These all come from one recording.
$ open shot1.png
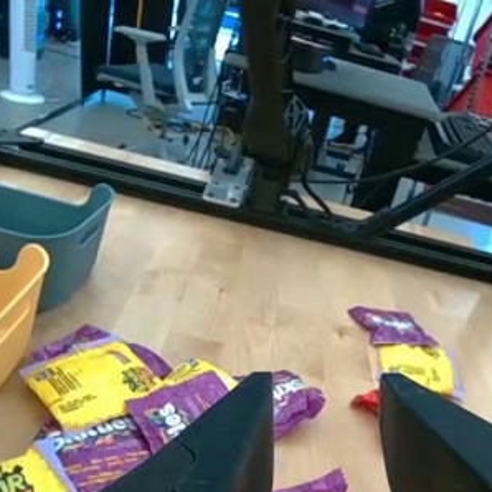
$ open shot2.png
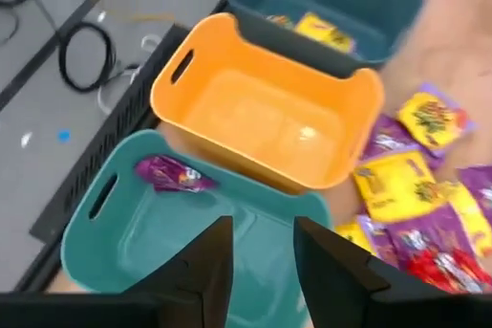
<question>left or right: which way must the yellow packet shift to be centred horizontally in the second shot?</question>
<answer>left</answer>
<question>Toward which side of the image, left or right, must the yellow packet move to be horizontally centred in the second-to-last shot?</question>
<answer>right</answer>
